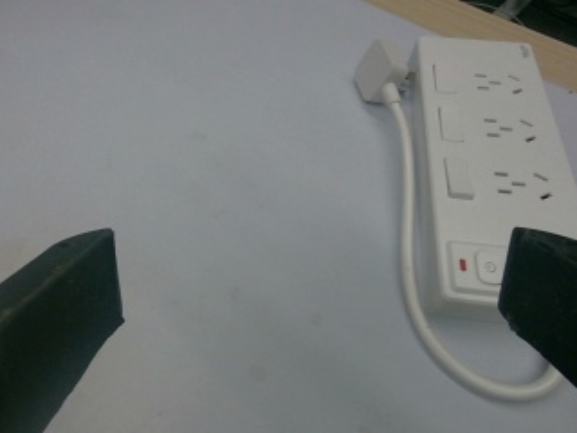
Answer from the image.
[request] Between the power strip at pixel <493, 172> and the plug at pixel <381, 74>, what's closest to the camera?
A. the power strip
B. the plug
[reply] A.
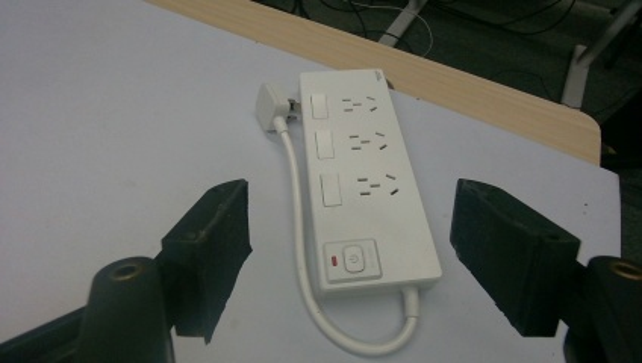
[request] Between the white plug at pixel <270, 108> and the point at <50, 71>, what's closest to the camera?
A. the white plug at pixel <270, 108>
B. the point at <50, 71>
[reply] A.
